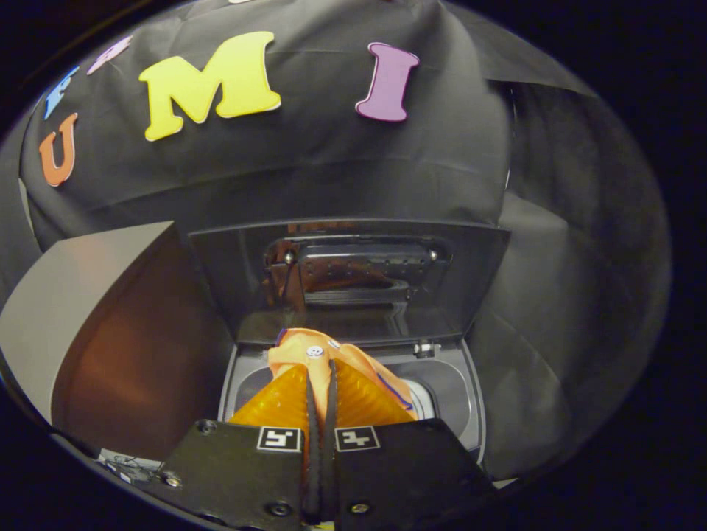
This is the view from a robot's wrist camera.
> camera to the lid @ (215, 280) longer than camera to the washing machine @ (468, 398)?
nope
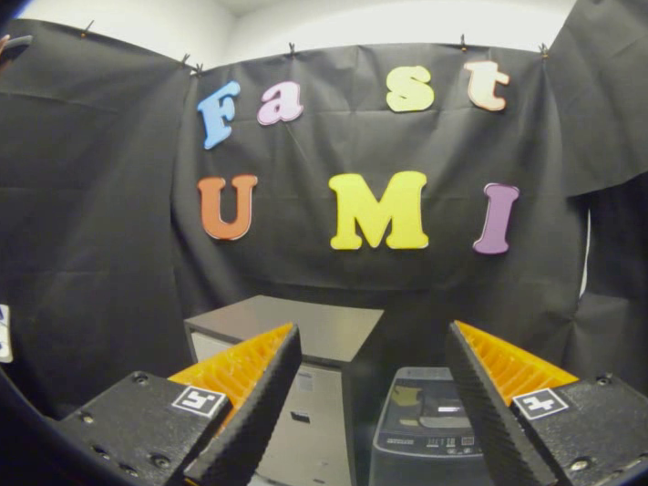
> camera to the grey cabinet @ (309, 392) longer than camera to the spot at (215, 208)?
nope
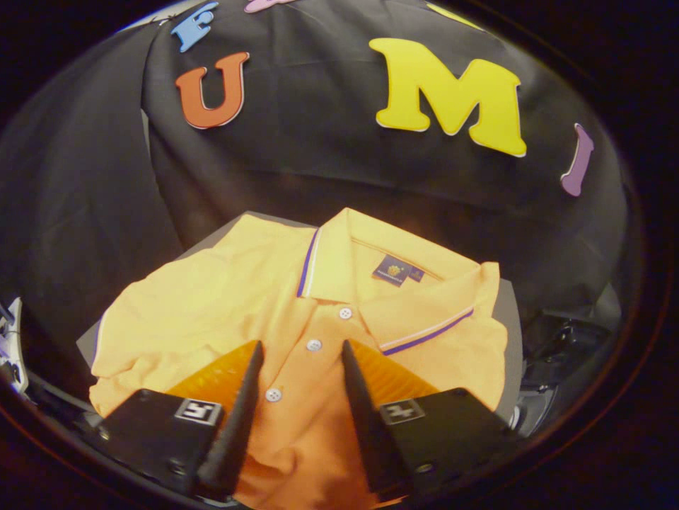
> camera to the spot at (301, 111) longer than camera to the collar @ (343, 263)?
yep
